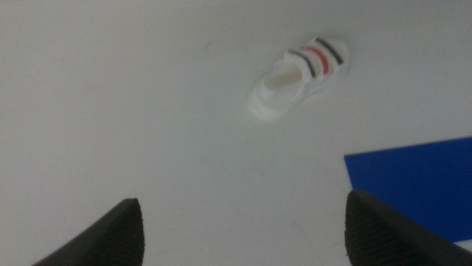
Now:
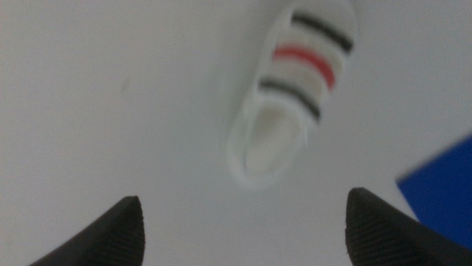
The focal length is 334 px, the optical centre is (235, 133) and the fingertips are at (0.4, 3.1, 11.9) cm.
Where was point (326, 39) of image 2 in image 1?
[330, 53]
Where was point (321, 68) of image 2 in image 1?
[323, 62]
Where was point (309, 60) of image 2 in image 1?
[319, 55]
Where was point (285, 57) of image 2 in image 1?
[307, 49]
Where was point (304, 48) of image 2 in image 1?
[318, 49]
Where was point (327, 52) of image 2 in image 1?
[329, 58]
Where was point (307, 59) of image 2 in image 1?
[318, 54]
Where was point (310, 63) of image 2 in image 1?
[319, 57]
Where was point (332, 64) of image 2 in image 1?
[329, 64]
